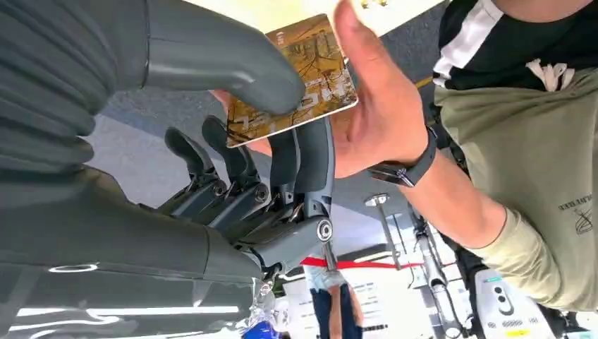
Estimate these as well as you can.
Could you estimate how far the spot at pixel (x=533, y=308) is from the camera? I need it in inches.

The depth is 47.1 inches.

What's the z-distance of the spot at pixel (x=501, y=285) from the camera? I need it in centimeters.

It's about 128.6 centimeters away.

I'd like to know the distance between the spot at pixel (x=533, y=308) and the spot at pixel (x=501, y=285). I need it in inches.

They're about 5.0 inches apart.

